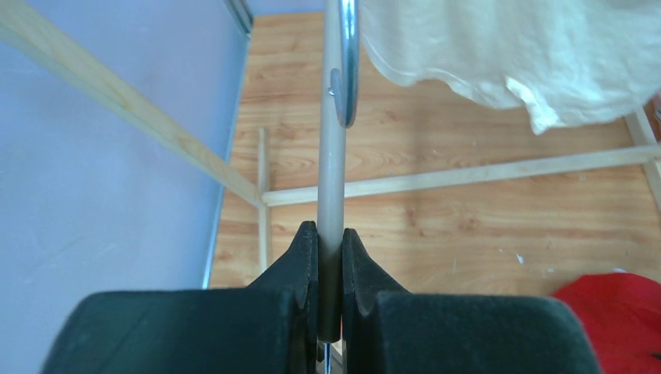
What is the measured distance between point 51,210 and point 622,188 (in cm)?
72.5

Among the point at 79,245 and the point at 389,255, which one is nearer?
the point at 79,245

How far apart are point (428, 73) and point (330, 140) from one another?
0.758 ft

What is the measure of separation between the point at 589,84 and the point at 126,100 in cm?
36.5

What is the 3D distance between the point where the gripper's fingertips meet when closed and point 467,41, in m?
0.222

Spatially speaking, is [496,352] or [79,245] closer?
[496,352]

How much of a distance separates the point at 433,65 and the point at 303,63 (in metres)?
0.394

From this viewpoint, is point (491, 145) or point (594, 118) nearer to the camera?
point (594, 118)

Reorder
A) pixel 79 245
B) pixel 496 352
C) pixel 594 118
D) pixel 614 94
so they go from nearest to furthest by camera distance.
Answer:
pixel 496 352, pixel 614 94, pixel 594 118, pixel 79 245

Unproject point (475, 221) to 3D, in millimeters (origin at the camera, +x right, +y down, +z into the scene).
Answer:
(211, 48, 511)

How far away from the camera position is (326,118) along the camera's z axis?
0.399 feet

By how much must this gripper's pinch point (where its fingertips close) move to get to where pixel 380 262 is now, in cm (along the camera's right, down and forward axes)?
(6.9, 9.3, 36.7)

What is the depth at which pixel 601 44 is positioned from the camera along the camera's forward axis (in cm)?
23.7

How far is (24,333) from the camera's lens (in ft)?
1.025

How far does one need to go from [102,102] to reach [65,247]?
0.641 ft

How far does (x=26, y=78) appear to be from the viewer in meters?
0.305

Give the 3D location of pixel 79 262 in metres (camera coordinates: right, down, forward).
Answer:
(-0.281, 0.079, 0.363)

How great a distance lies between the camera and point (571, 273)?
46.9 cm

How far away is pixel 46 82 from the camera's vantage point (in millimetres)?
323

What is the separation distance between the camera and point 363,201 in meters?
0.549

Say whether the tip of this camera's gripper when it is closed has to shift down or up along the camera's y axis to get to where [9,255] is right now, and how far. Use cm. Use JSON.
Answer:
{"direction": "down", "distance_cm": 4.0}

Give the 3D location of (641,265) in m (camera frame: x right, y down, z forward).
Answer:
(0.422, 0.103, 0.459)

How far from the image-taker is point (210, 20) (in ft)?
1.947

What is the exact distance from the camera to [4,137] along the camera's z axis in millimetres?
290

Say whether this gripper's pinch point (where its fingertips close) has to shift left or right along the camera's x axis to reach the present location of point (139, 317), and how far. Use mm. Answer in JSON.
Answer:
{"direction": "left", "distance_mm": 19}

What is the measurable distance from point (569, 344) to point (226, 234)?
0.580m

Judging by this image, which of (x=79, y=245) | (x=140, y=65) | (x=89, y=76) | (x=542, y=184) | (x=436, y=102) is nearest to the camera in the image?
(x=89, y=76)
